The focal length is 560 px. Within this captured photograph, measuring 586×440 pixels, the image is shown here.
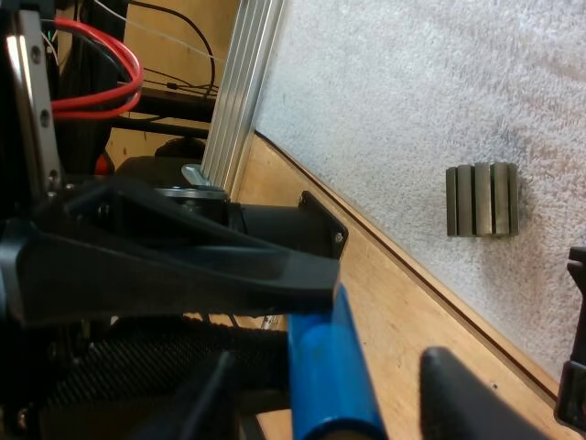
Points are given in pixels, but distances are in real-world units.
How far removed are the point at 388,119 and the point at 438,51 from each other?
2.46 inches

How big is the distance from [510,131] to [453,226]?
6.8cm

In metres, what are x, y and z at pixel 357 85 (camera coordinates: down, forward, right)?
(-0.118, 0.462, 0.047)

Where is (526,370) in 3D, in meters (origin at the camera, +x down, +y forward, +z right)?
(0.082, 0.325, 0.130)

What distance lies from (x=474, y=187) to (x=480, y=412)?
25.6 centimetres

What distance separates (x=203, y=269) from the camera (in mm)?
135

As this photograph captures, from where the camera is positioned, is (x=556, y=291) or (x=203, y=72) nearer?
(x=556, y=291)

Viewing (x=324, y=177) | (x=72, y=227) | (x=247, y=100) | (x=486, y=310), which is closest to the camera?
(x=72, y=227)

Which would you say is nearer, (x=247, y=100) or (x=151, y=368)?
(x=151, y=368)

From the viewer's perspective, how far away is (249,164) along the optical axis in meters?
0.626

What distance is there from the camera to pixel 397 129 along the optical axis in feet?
1.375

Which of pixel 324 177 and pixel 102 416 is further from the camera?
pixel 324 177

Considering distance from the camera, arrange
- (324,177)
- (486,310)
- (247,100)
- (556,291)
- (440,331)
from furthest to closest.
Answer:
1. (247,100)
2. (324,177)
3. (440,331)
4. (486,310)
5. (556,291)

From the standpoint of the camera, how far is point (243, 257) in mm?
151

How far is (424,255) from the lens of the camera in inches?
15.46

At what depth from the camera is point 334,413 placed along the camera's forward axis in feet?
0.341

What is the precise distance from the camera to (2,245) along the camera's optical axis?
0.415 feet

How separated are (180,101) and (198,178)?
0.955 meters

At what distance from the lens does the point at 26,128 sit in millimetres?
139

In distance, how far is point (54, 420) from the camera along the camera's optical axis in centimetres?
13.6

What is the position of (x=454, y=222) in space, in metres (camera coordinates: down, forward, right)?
(-0.004, 0.326, 0.090)

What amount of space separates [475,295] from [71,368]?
0.268 metres

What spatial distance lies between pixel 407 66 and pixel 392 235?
125 millimetres
